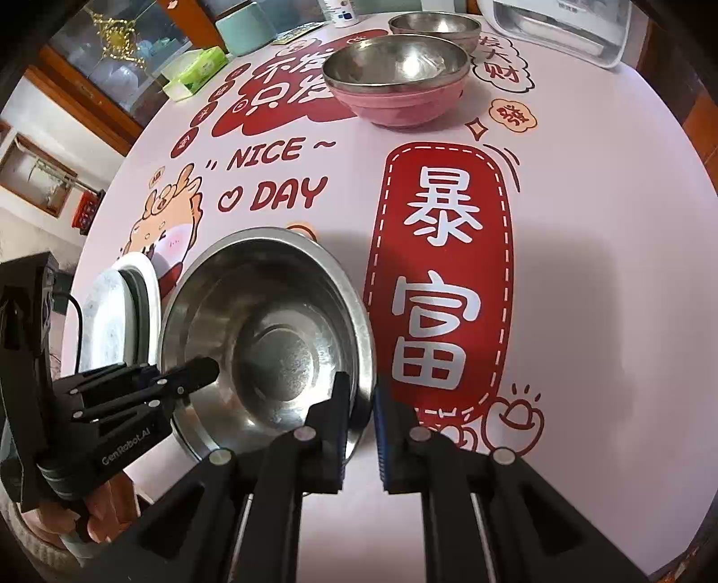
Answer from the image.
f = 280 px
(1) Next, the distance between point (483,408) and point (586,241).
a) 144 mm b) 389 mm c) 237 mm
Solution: a
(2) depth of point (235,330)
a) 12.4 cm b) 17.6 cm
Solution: b
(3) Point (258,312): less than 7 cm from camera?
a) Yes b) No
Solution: b
